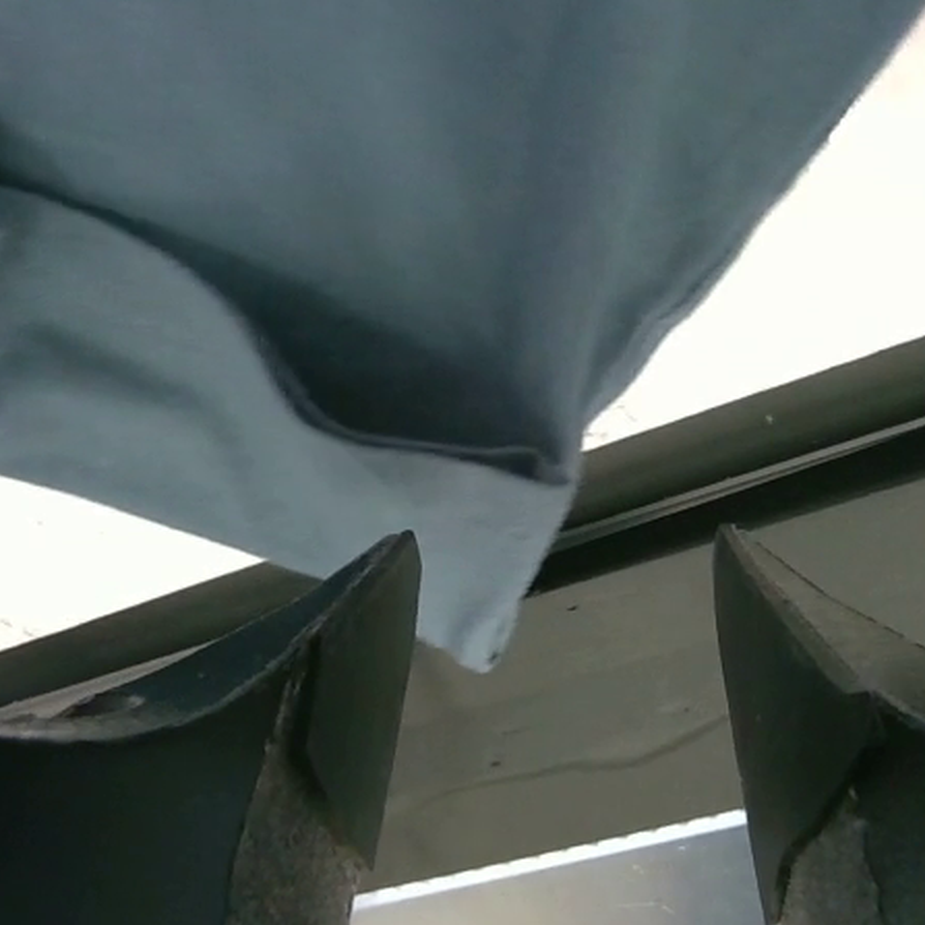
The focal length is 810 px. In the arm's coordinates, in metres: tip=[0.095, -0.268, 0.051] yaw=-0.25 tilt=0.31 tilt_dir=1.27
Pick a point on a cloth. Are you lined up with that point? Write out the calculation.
Cloth: at (290, 247)
Going straight down, the gripper lands at: (560, 470)
Gap right in the image ≈ -0.053 m
Gap up in the image ≈ 0.045 m
Image right, in the arm's axes = (cos(yaw), sin(yaw)) = (cos(-0.25), sin(-0.25)) = (0.969, -0.247)
Image up, in the arm's axes = (-sin(yaw), cos(yaw)) = (0.247, 0.969)
Move = gap right · image right + gap up · image up = -0.053 · (0.969, -0.247) + 0.045 · (0.247, 0.969) = (-0.040, 0.057) m
Goal = tip + move = (0.095, -0.268) + (-0.040, 0.057) = (0.055, -0.211) m
Length of the move = √((-0.040)² + 0.057²) = 0.070 m
Lined up (within 0.02 m)? 0.070 ≥ 0.02, so no
